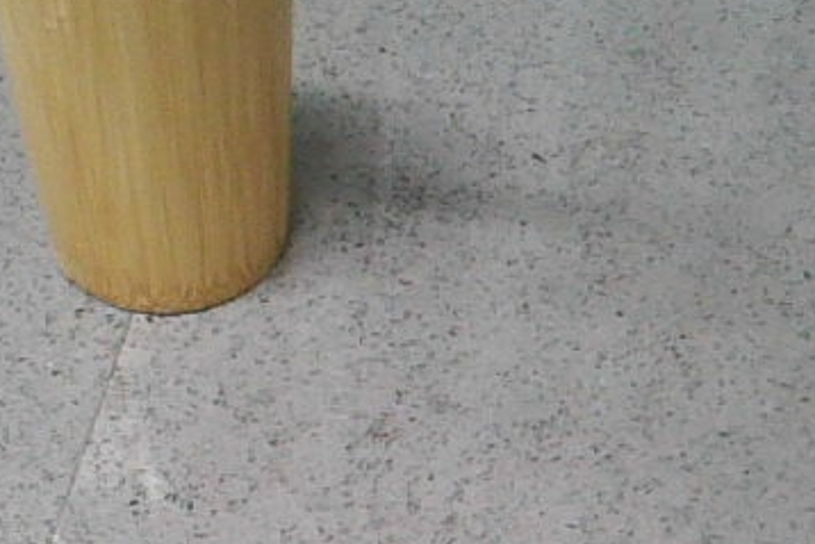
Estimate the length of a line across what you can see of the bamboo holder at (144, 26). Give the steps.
Real size ≈ 7.5 cm
Edge pixels: (19, 112), (290, 112)
Size in the image = 290 − 19 = 271 px
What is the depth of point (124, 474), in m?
0.325
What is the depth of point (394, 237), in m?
0.380
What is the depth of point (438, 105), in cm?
41.8
